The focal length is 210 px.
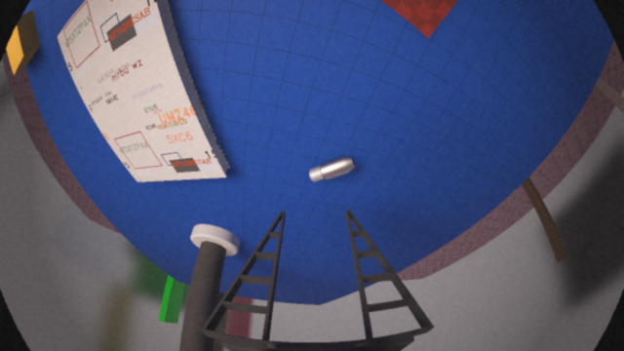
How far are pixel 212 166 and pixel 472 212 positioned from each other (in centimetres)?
38.7

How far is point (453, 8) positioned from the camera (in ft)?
0.27

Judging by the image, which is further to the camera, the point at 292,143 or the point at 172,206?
the point at 172,206

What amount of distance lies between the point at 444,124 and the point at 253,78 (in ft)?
0.54

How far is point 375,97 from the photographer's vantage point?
5.71 inches

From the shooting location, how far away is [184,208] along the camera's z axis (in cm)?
26.9

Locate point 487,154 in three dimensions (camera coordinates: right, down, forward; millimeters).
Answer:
(205, -25, 180)

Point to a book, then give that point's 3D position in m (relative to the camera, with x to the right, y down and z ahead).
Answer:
(140,89), at (-0.139, -0.070, 0.117)

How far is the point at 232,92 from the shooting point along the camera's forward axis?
142 millimetres

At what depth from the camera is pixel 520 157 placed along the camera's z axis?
0.18 m

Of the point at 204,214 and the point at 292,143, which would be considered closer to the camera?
the point at 292,143

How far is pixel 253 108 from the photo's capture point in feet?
0.51

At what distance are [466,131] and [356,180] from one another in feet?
0.42

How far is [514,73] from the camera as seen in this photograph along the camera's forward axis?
10.6cm

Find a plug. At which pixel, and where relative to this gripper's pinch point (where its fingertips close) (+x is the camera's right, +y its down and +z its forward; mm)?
(332, 168), offset (16, -37, 16)

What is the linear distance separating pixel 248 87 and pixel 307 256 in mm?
339

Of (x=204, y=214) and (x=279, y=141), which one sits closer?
(x=279, y=141)

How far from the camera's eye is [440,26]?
0.317ft

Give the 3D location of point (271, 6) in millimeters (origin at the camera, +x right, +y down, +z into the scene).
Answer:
(-25, -105, 96)
